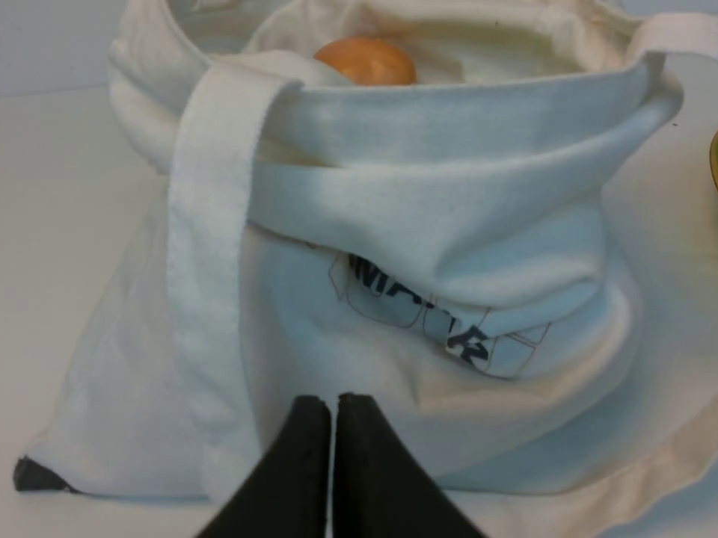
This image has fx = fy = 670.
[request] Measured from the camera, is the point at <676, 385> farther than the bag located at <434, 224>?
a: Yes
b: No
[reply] a
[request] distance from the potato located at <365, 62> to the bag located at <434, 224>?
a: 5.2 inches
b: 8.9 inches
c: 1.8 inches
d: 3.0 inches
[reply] a
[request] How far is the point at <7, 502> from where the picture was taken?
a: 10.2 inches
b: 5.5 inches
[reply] a
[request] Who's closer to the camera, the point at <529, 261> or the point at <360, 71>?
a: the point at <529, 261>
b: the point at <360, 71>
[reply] a
